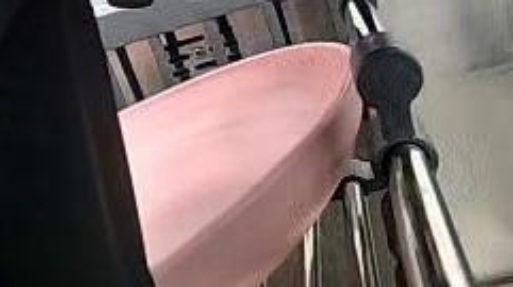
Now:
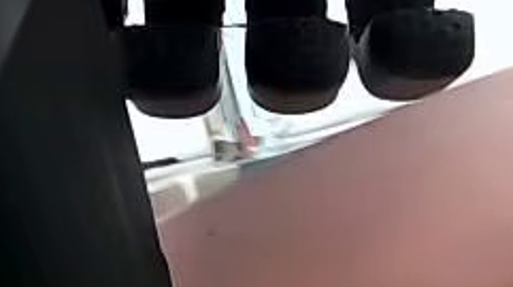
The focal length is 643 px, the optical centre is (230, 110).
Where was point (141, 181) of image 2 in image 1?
on the gripper
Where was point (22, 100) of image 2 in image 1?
on the gripper
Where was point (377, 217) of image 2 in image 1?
out of view
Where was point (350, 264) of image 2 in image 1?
out of view
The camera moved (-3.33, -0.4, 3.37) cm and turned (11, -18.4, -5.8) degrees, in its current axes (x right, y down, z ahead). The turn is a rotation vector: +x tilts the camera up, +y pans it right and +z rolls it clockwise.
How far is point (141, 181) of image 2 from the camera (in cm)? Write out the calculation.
Match in image 1: it moves with the camera, so can't triangulate
Estimated depth ≈ 7.3 cm
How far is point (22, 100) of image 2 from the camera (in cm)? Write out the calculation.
Match in image 1: it moves with the camera, so can't triangulate
Estimated depth ≈ 5.2 cm
